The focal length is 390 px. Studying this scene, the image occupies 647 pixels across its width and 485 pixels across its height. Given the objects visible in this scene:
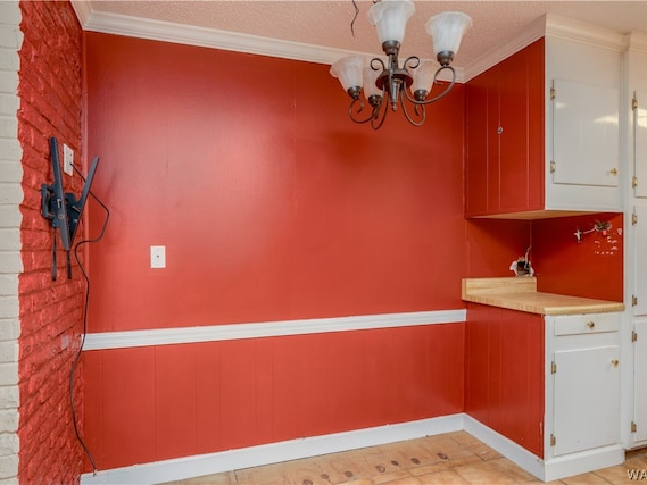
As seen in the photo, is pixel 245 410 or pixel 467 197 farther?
pixel 467 197

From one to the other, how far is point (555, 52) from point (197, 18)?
186 cm

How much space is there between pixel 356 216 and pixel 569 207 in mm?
1136

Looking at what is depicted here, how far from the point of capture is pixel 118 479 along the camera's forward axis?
1.94 metres

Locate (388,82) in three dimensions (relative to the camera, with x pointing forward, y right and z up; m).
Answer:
(1.45, 0.24, 0.59)

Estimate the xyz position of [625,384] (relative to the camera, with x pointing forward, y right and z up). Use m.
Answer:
(2.22, 1.69, -0.80)

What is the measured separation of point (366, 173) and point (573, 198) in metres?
1.12

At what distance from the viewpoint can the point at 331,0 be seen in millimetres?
1823

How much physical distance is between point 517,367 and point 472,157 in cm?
131

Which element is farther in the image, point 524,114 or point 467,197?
point 467,197

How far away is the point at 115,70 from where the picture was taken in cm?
194

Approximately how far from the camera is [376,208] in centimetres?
241

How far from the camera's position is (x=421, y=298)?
8.28 ft

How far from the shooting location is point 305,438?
226 centimetres

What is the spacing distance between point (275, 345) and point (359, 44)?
1.79 metres

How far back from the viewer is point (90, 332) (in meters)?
1.91

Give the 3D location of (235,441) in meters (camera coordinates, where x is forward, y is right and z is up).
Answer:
(2.13, -0.48, -1.10)

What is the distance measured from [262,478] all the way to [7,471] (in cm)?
121

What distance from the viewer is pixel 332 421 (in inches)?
91.2

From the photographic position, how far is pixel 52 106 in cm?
149
